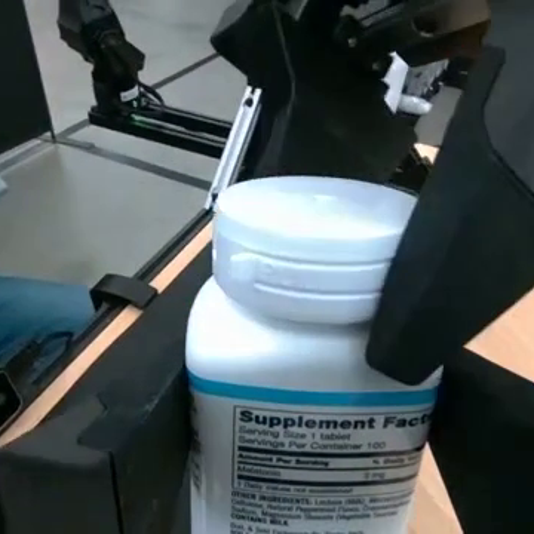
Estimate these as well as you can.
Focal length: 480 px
What depth would a depth sensor at the camera report for the blue label? (Unit: centimeters)
=> Around 8.3 centimeters.
What depth would a depth sensor at the camera report for the white bottle? (Unit: centimeters)
=> Around 8.1 centimeters.
What depth would a depth sensor at the camera report for the white cap at (307, 229)? (Unit: centimeters)
=> Around 7.7 centimeters.
